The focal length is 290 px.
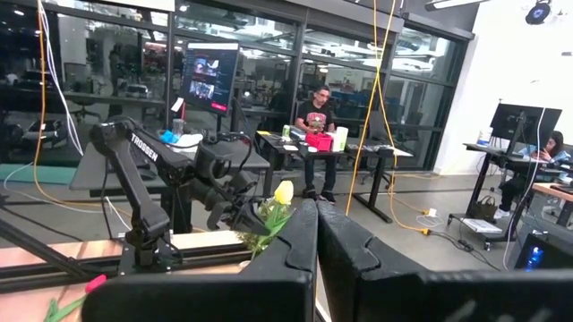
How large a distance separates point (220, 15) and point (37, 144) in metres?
2.399

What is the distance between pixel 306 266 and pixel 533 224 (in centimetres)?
320.3

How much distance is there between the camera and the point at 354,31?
3893 mm

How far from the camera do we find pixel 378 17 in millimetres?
3904

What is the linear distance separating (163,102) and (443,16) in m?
4.329

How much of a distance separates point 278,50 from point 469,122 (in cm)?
362.8

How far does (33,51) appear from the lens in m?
2.783

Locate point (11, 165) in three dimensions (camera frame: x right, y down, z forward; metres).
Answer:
(-2.823, 0.050, 2.879)

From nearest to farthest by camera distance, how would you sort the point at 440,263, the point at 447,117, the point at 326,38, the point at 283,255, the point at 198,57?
the point at 283,255
the point at 198,57
the point at 440,263
the point at 326,38
the point at 447,117

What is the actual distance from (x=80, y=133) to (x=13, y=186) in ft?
2.487

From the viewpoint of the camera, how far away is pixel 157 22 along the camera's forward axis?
10.299 ft

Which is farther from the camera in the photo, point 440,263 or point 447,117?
point 447,117

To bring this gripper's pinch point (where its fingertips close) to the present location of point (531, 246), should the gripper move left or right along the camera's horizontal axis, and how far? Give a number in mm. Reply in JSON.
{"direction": "right", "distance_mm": 1922}

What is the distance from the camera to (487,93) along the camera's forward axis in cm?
489.3

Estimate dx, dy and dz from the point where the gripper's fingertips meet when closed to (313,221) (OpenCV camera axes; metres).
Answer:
(-0.004, -0.001, -0.024)

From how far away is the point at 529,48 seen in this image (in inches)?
180.18

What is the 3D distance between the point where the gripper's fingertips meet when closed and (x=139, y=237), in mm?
718

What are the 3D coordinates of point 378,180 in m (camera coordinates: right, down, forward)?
(1.001, 0.223, 3.365)

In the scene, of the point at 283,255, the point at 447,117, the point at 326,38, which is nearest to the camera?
the point at 283,255

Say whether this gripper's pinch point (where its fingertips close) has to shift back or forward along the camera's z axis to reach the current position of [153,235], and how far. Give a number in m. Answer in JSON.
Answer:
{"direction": "forward", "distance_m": 0.588}

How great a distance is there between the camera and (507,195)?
10.182 ft

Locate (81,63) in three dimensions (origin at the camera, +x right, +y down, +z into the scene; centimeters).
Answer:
(-222.5, -103.3, 301.8)

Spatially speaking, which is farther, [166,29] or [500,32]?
[500,32]

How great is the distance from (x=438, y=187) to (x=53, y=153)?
5193mm

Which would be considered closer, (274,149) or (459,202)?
(274,149)

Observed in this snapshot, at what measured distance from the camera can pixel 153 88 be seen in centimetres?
333.0

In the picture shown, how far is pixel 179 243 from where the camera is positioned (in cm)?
89.3
